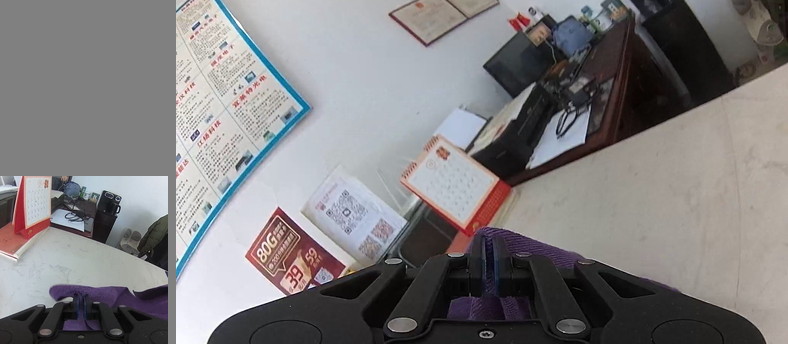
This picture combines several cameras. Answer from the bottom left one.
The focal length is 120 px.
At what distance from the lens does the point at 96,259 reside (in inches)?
19.35

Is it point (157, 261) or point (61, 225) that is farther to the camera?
point (157, 261)

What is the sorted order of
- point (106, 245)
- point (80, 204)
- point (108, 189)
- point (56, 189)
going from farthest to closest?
point (108, 189)
point (56, 189)
point (80, 204)
point (106, 245)

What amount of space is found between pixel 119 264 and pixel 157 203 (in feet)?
5.917

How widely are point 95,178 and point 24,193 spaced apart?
1674 mm

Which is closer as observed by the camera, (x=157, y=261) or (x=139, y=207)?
(x=157, y=261)

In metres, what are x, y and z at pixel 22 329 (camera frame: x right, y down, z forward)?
(-0.033, 0.038, 0.051)

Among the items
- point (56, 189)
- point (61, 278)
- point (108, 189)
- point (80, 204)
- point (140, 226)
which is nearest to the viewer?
point (61, 278)

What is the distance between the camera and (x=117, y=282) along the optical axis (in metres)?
0.421

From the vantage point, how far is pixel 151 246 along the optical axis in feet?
4.024

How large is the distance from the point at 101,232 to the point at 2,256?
5.199 ft

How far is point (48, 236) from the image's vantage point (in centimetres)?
52.1

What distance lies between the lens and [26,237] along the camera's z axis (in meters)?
0.401

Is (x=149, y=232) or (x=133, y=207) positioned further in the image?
(x=133, y=207)

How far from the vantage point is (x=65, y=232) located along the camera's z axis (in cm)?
59.1

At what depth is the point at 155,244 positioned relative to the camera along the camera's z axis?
120.8 centimetres

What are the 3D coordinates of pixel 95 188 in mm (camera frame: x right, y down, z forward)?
(182, -1133, 1636)

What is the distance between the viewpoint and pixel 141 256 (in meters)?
1.336

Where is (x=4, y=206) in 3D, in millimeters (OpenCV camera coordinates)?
(-325, -228, 374)

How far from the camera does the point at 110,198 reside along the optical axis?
1618 mm

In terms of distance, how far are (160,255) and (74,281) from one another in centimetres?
135.6

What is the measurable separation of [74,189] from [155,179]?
4.398 feet

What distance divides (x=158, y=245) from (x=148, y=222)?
0.768 metres
